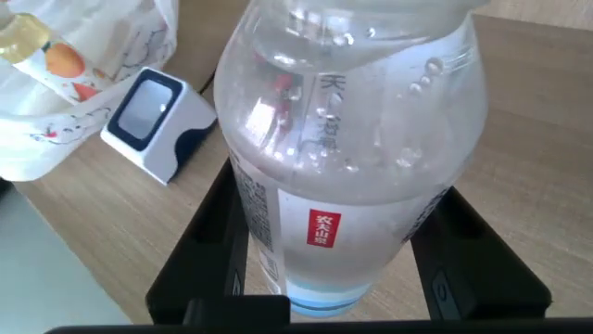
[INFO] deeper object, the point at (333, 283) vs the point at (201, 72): point at (201, 72)
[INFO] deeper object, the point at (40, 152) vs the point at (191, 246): point at (40, 152)
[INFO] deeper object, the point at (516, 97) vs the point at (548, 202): point at (516, 97)
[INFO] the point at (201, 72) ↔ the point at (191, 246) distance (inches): 17.2
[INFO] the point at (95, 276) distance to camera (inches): 13.6
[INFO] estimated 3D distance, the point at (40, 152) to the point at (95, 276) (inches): 7.9
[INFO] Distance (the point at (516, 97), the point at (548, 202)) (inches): 4.6
